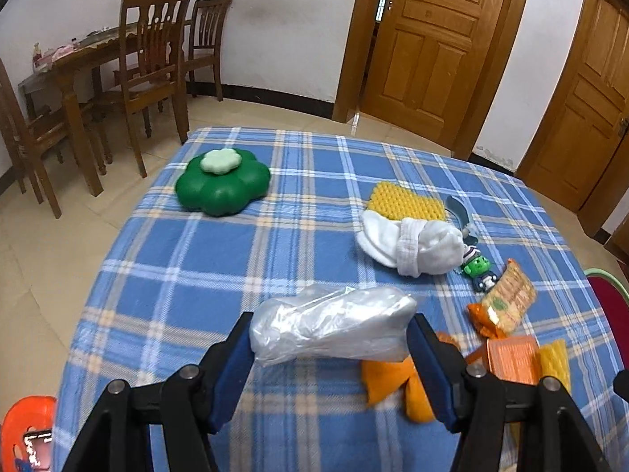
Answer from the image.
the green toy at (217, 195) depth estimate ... 9 in
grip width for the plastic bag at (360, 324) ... 1 in
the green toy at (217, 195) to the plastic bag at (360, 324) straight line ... 7 in
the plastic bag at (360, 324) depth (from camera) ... 4 in
